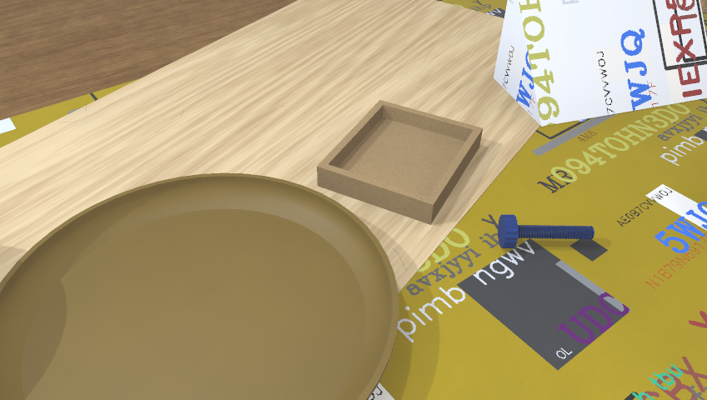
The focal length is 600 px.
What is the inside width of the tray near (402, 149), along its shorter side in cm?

5.1

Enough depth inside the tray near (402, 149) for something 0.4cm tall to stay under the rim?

Yes

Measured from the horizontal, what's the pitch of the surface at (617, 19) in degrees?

49

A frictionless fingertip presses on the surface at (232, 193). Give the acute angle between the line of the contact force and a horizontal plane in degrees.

47

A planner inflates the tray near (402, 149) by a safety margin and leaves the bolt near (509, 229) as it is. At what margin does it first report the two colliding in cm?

2.7

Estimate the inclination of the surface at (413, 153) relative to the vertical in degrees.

90

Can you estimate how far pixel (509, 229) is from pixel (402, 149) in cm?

7.9

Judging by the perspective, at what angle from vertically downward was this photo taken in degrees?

50

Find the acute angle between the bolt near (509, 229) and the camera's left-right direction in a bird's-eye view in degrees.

1

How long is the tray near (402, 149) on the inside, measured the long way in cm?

6.1

